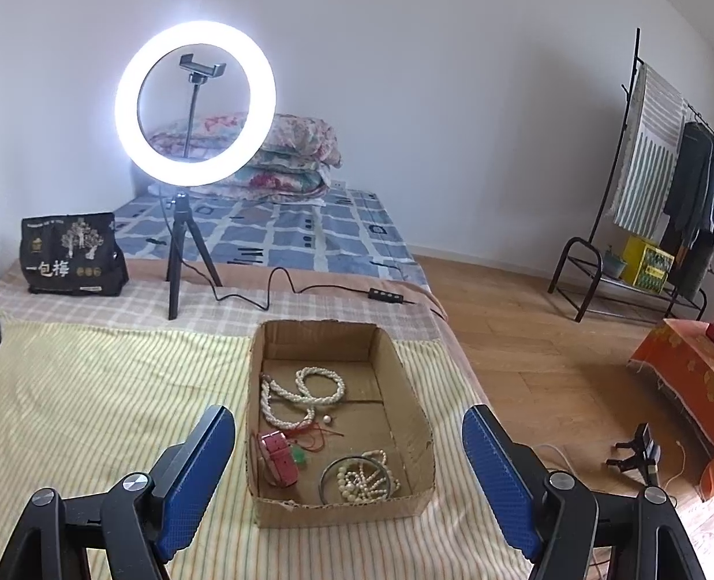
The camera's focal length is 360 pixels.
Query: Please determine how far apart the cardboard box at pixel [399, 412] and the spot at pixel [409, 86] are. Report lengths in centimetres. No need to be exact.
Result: 163 cm
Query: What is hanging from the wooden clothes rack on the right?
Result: The rack is black metal; clothes and a striped cloth hang on it.
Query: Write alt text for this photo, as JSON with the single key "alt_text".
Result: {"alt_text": "A bedroom seen between two gripper arms, with a box of jewelry on striped fabric in front of a neatly made bed."}
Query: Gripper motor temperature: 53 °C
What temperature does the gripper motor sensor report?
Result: The gripper motor temperature is 53 °C.
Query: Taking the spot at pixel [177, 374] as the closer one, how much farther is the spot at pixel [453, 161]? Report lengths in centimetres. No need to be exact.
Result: 132 cm
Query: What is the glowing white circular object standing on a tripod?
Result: It is a ring light with a phone holder in the middle.
